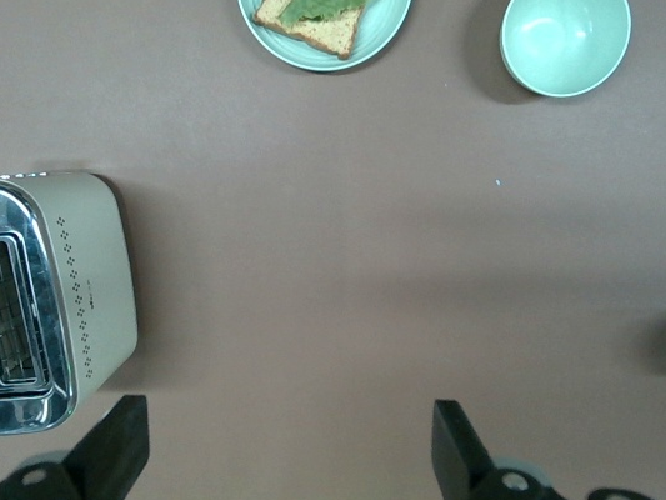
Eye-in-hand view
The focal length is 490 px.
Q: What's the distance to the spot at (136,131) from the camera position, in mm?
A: 580 millimeters
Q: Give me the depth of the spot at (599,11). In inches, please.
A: 20.7 inches
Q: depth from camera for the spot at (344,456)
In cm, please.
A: 66.5 centimeters
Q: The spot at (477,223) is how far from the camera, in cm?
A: 60.1 centimeters
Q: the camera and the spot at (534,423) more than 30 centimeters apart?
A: yep
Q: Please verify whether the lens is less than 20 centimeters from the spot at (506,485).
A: yep
